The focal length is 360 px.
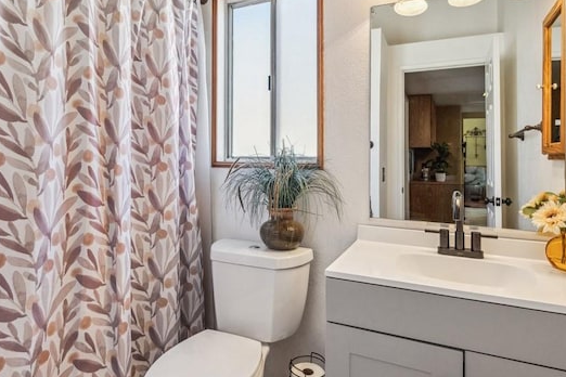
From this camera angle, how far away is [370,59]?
1.56 metres

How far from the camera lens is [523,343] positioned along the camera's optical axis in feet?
3.14

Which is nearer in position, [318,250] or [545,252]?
[545,252]

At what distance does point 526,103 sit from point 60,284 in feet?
5.86

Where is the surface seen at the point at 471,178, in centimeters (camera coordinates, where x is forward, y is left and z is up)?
(144, -74, 4)

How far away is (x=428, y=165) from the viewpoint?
1493mm

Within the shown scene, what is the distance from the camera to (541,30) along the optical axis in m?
1.33

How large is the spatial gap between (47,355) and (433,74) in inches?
68.5

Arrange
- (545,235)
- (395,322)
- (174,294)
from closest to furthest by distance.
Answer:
(395,322)
(545,235)
(174,294)

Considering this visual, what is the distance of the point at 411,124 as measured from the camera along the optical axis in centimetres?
152

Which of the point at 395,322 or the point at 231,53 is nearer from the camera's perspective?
the point at 395,322

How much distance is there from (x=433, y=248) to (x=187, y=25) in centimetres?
152

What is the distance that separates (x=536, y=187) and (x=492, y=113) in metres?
0.32

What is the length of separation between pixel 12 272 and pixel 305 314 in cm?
117

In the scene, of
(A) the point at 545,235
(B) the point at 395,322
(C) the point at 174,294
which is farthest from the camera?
(C) the point at 174,294

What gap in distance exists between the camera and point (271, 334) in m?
1.53

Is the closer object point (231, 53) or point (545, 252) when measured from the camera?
point (545, 252)

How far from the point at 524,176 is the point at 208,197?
1399 mm

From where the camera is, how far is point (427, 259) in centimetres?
137

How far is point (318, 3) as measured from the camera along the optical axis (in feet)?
5.33

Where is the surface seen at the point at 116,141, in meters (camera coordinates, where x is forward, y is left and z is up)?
(1.36, 0.64, 0.18)

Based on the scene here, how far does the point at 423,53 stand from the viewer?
1497 millimetres

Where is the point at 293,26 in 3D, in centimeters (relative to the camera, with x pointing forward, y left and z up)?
(178, -5, 81)
